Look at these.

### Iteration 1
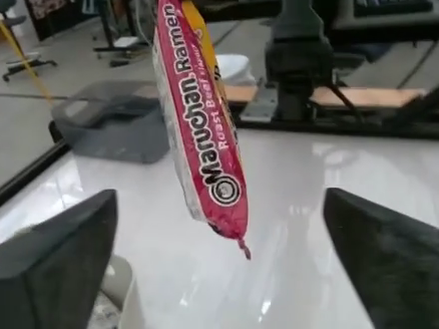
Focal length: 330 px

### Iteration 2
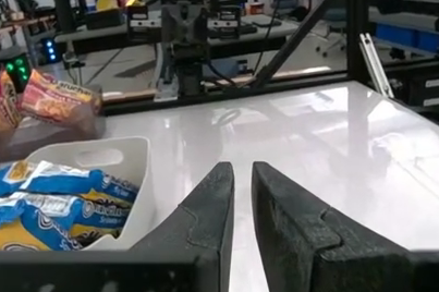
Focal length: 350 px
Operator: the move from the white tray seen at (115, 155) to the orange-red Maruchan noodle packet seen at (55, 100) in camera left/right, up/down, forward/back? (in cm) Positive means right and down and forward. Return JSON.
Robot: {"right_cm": -14.9, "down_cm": -7.4, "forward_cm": 17.3}
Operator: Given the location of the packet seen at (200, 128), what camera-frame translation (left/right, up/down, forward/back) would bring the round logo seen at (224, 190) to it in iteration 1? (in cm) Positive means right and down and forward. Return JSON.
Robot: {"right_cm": -0.9, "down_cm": -2.5, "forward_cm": 1.0}
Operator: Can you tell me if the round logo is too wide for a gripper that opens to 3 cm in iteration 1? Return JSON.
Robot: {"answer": false}
